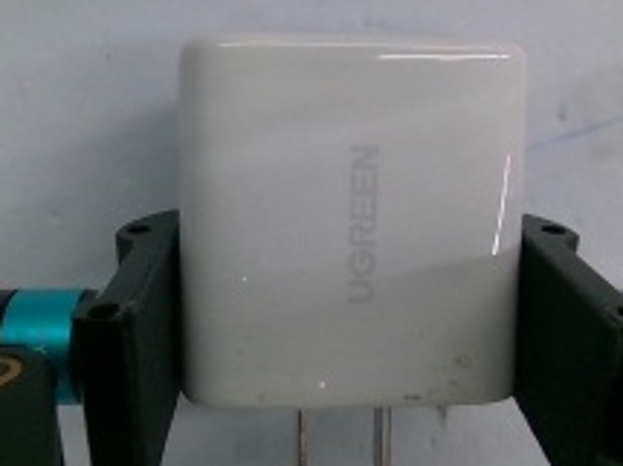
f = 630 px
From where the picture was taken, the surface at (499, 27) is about 0.122 metres away.
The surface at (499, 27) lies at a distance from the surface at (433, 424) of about 0.077 metres.
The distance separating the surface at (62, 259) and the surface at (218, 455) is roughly 0.046 metres.
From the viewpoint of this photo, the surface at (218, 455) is 0.116 metres away.
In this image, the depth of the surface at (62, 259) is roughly 0.110 metres.
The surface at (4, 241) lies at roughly 0.108 metres from the camera.
